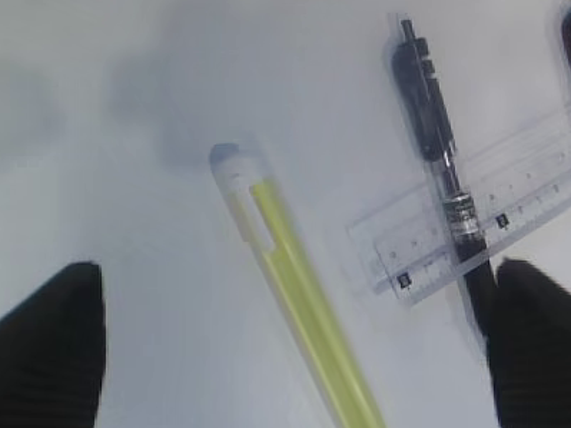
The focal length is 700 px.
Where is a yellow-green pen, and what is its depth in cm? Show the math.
Location: (304, 318)
Edges: (283, 315), (326, 295)
Size in the image = sqrt((326 - 283)**2 + (315 - 295)**2) = 47 px
Actual size ~ 1.7 cm
Depth = focal length * actual size / size in the image = 700 * 1.7 / 47 = 25.3 cm
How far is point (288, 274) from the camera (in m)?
0.255
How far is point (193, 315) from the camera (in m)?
0.249
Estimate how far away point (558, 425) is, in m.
0.095
